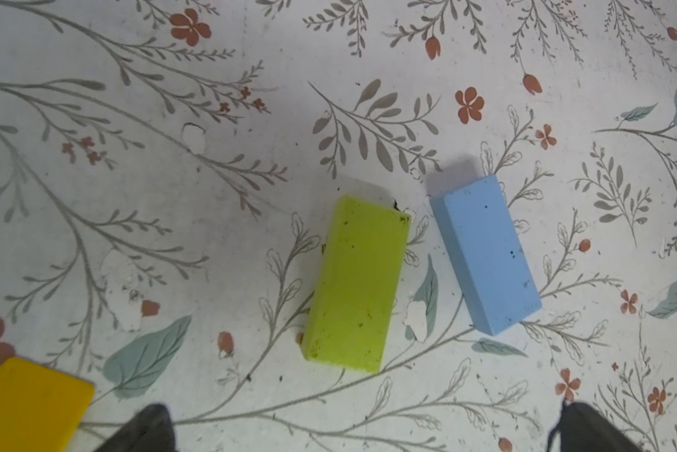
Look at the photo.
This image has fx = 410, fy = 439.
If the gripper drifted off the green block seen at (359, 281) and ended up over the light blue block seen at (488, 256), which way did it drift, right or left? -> right
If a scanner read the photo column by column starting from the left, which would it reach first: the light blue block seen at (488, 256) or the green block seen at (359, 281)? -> the green block
